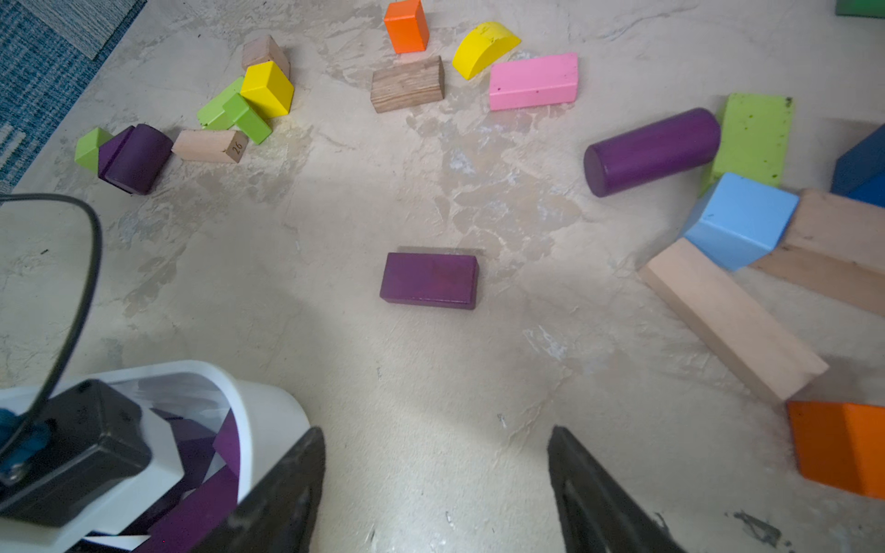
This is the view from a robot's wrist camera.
(1) Q: in the gripper frame, how should the end effector translate to align with the lime slab?
a: left 17.1 centimetres and up 7.4 centimetres
b: left 17.1 centimetres and down 7.4 centimetres
c: right 17.1 centimetres and down 7.4 centimetres
d: right 17.1 centimetres and up 7.4 centimetres
Solution: d
(2) Side of the purple cylinder with respect to the end effector: left or right?
a: left
b: right
Solution: b
(3) Straight-line distance, gripper fingertips to the purple oblong brick?
a: 23.3 centimetres
b: 10.8 centimetres
Solution: b
